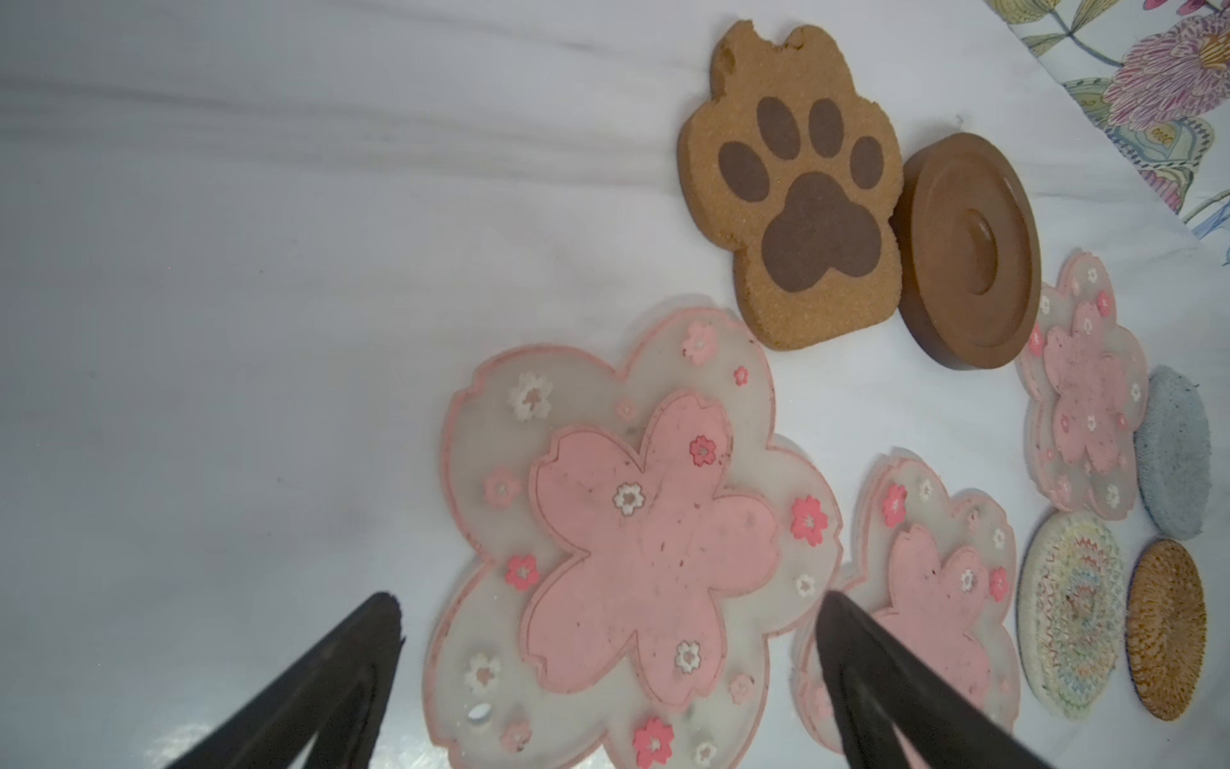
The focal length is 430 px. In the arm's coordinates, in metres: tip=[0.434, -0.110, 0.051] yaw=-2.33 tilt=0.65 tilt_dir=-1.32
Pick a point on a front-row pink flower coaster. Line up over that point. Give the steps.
Front-row pink flower coaster: at (639, 539)
Where the gripper would land: (552, 561)
Error right in the image ≈ 0.030 m
Error up in the image ≈ 0.002 m
Image right, in the arm's axes = (cos(yaw), sin(yaw)) = (cos(-2.33), sin(-2.33)) = (-0.688, -0.725)
Image up, in the arm's axes = (-sin(yaw), cos(yaw)) = (0.725, -0.688)
Move = error right · image right + error up · image up = 0.030 · (-0.688, -0.725) + 0.002 · (0.725, -0.688) = (-0.019, -0.023) m
New position = tip + move = (0.434, -0.110) + (-0.019, -0.023) = (0.415, -0.133) m
Length of the move = √((-0.019)² + (-0.023)²) = 0.030 m
Lined up already (within 0.02 m)? 0.030 ≥ 0.02, so no
